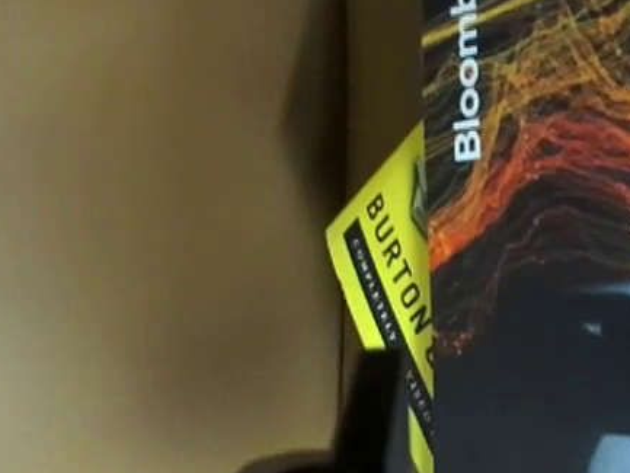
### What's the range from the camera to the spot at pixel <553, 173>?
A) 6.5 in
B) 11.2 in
B)

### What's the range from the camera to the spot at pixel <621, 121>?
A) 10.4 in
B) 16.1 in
A)

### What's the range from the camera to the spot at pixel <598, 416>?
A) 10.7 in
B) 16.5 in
A)

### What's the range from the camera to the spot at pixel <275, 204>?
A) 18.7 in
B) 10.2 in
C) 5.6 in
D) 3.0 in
A)

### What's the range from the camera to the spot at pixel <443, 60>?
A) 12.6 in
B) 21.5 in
A)

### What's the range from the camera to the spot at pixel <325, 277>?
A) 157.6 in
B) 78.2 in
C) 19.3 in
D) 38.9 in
C)

